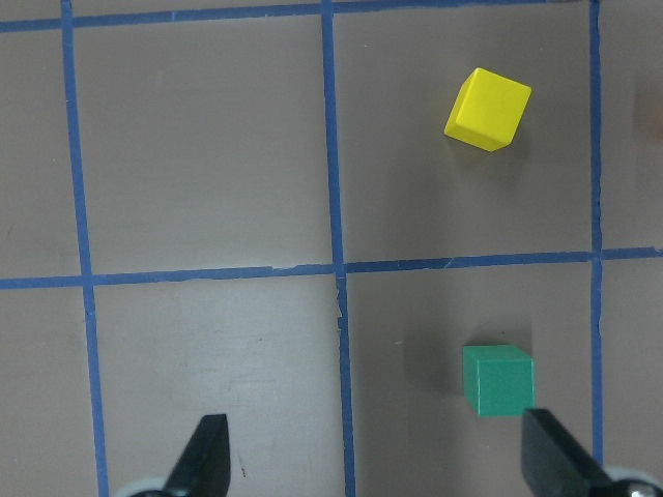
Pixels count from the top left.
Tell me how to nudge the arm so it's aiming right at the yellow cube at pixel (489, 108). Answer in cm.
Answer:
right 11, up 15
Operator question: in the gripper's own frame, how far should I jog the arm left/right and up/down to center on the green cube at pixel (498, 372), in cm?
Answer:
right 13, down 7
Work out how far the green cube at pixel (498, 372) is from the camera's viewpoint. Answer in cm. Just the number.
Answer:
41
